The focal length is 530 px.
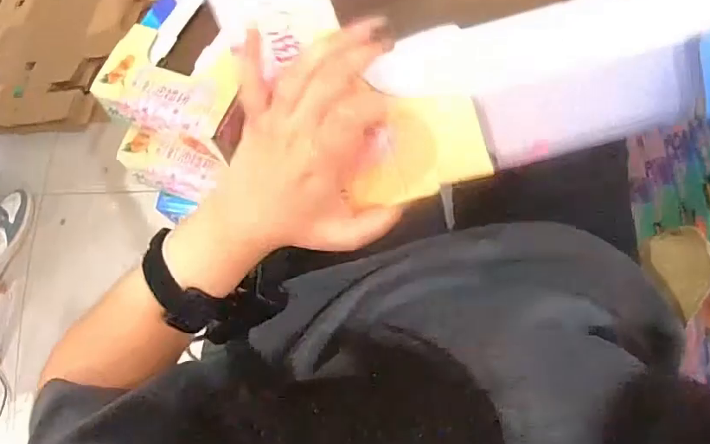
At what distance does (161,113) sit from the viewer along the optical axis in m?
0.692

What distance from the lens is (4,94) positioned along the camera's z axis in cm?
115.5

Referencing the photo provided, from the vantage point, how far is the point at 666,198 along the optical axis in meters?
0.812

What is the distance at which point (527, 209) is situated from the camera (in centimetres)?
42.3

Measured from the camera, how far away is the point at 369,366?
0.999ft

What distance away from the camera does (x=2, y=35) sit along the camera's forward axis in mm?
1238

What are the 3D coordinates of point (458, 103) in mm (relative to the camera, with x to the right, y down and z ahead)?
(60, -69, 299)

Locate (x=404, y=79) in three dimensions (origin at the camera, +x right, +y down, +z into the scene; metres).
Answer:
(0.028, -0.082, 0.297)

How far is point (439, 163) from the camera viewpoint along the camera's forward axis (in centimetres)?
31.9

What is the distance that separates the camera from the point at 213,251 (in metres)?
0.317

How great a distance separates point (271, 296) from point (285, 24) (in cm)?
18.4

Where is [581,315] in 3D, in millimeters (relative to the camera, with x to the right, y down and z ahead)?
(178, 77, 391)

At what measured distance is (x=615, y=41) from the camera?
26.9 centimetres
